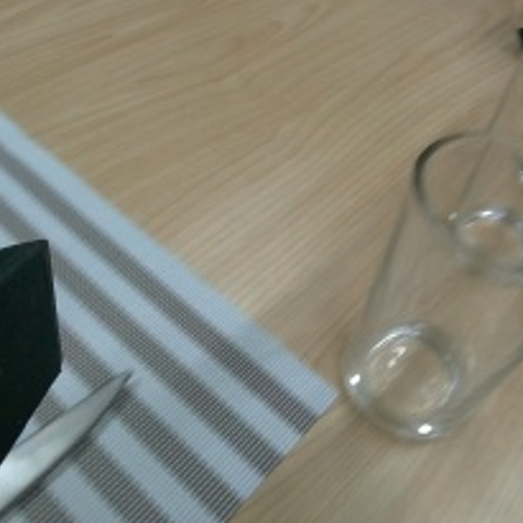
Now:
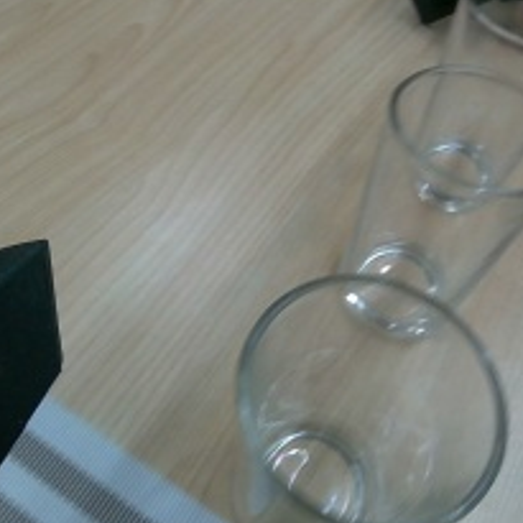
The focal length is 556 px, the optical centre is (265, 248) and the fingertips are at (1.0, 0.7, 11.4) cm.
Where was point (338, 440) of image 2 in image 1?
[437, 341]
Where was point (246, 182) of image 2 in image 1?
[365, 146]
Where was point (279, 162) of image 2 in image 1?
[393, 136]
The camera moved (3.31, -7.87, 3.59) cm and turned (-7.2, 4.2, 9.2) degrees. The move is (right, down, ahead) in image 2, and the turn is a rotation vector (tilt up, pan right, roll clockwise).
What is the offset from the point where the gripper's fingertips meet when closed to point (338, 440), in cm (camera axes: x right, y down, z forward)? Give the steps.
Match in image 1: (437, 341)
Lens distortion: small
With the camera's turn undone = (437, 341) rotated by (7.2, -4.2, -9.2) degrees = (399, 245)
Shift in y = 245 - 440 = -195 px
Pixels from centre = 245 - 248 = -3 px
Depth = (focal length × move down - pixels from centre × move ahead) / shift = (556 × (-7.87) - (-3) × 3.59) / (-195) = (-4375.72 - (-10.77)) / (-195) = -4364.95 / (-195) = 22.4 cm
Right of the camera = (x - centre x) × depth / focal length = (338 - 265) × 22.4 / 556 = 2.9 cm
Down from the camera = (y - centre y) × depth / focal length = (440 - 248) × 22.4 / 556 = 7.7 cm
From the fingertips = (right, down, depth) - fingertips = (2.9, 7.7, 22.4) - (1.0, 0.7, 11.4) = (1.9, 7.0, 11.0) cm
Would the fingertips close on that exact spot? no
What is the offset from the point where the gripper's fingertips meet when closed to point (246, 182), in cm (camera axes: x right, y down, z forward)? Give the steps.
Match in image 1: (365, 146)
Lens distortion: small
With the camera's turn undone = (365, 146) rotated by (7.2, -4.2, -9.2) degrees = (303, 61)
Shift in y = 61 - 182 = -121 px
Pixels from centre = 61 - 248 = -187 px
Depth = (focal length × move down - pixels from centre × move ahead) / shift = (556 × (-7.87) - (-187) × 3.59) / (-121) = (-4375.72 - (-671.33)) / (-121) = -3704.39 / (-121) = 30.6 cm
Right of the camera = (x - centre x) × depth / focal length = (246 - 265) × 30.6 / 556 = -1.0 cm
Down from the camera = (y - centre y) × depth / focal length = (182 - 248) × 30.6 / 556 = -3.6 cm
From the fingertips = (right, down, depth) - fingertips = (-1.0, -3.6, 30.6) - (1.0, 0.7, 11.4) = (-2.0, -4.3, 19.2) cm
Would the fingertips close on that exact spot? no
